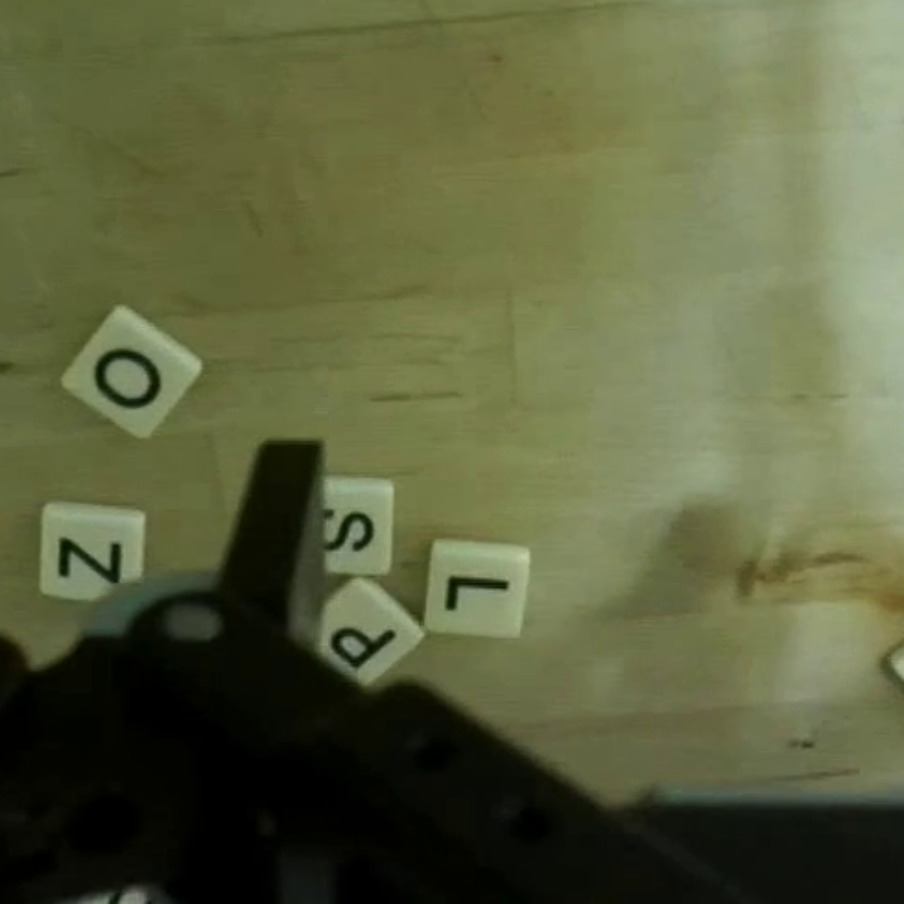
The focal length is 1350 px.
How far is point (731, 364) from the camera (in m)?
0.24
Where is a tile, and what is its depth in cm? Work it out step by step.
Position in the image: (478, 580)
Opposite edges: (428, 584), (527, 593)
Span in the image = sqrt((527 - 428)^2 + (593 - 584)^2) = 99 px
True span ≈ 1.9 cm
Distance = focal length * true span / span in the image = 1350 * 1.9 / 99 = 25.9 cm
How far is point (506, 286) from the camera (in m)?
0.24
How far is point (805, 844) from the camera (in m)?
0.09
